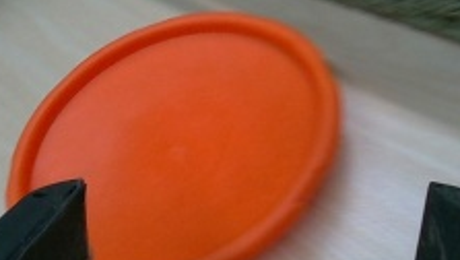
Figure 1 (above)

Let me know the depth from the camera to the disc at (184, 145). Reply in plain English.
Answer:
About 20.5 cm from the camera.
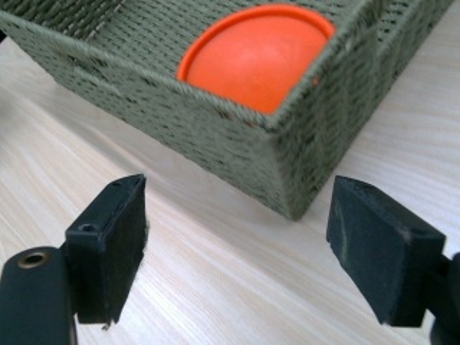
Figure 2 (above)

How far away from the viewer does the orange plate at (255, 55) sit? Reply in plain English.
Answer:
Around 28.8 cm.
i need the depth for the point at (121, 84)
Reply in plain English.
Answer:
21.8 cm.
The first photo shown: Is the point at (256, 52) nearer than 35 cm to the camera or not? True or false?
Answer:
True
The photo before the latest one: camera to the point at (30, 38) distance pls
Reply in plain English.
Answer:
It's roughly 32.3 cm from the lens.
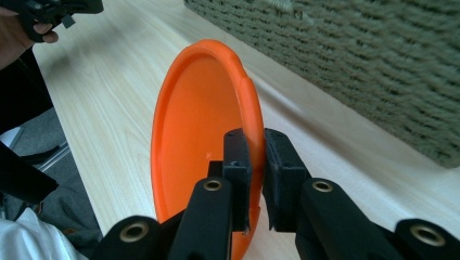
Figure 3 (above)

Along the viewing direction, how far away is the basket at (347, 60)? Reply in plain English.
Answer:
17.4 cm from the camera.
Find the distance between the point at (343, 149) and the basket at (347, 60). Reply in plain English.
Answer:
Somewhere around 7.2 cm.
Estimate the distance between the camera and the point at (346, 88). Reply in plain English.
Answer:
19.5 cm from the camera.
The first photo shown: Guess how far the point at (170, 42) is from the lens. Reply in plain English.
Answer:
About 23.6 cm from the camera.
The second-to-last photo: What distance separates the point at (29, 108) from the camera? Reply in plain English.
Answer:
40.8 cm, roughly.
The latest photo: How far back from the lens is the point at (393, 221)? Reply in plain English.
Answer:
16.4 cm.
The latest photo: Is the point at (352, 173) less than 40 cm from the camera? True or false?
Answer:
True
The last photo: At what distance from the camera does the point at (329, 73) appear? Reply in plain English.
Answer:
The point at (329, 73) sits about 20.0 cm away.
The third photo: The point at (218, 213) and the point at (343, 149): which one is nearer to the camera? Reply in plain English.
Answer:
The point at (218, 213), by the look of it.
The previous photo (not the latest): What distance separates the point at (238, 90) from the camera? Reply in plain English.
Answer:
That's 27.8 cm.
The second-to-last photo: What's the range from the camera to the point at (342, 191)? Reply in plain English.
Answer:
Around 9.4 cm.
